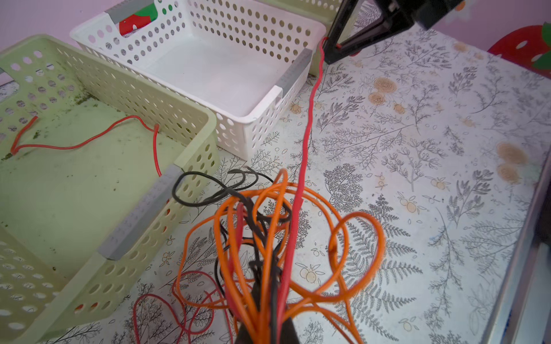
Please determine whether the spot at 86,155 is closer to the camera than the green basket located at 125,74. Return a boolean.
false
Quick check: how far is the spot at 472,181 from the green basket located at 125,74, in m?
0.463
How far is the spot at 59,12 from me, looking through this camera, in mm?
357
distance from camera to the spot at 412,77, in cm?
35.8
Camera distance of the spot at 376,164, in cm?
27.2
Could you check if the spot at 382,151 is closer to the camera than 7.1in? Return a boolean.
false
